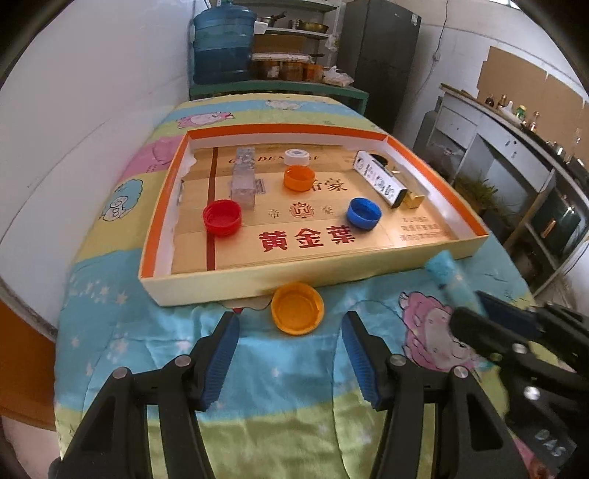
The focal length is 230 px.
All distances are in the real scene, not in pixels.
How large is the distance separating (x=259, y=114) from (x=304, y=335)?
436 millimetres

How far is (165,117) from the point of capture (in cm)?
42.1

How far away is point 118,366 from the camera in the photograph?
0.315 feet

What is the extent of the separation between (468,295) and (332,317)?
0.088 meters

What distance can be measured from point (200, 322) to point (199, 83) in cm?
101.8

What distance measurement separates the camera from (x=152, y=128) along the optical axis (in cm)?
35.1

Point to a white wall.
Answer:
(91, 91)

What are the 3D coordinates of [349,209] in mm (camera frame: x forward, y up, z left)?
(186, 41, -49)

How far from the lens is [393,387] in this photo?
6.3cm

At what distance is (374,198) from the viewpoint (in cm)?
22.3

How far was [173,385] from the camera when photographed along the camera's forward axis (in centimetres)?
6.0

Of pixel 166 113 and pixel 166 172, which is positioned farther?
pixel 166 113

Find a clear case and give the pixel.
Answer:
[243, 176]

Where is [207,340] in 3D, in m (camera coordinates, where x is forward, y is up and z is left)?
(0.088, -0.036, 0.037)

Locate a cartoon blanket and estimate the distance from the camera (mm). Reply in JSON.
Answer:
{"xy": [287, 398], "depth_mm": 103}

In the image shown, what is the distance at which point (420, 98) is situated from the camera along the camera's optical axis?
1.508 m

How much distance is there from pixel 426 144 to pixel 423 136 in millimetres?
215

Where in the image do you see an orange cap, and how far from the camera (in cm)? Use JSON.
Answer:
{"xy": [297, 308], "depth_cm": 13.3}

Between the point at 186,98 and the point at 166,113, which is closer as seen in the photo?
the point at 166,113

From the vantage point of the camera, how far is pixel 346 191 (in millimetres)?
220

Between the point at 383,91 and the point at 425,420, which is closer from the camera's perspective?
the point at 425,420

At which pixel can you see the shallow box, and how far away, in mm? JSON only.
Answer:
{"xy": [206, 283], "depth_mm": 115}
